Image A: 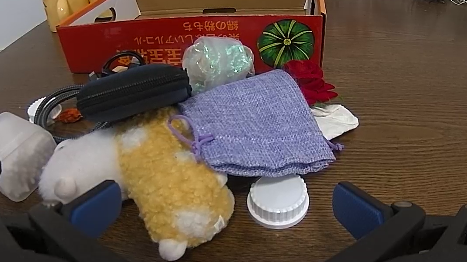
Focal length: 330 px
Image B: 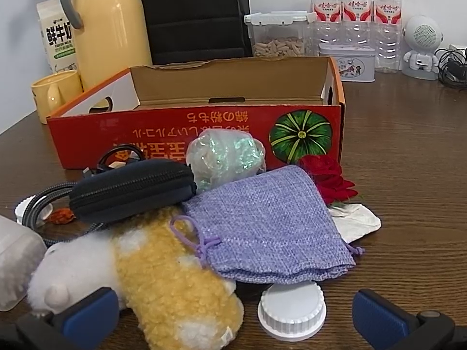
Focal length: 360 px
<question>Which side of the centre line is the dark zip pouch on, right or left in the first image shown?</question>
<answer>Left</answer>
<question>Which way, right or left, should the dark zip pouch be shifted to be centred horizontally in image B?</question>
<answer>Right</answer>
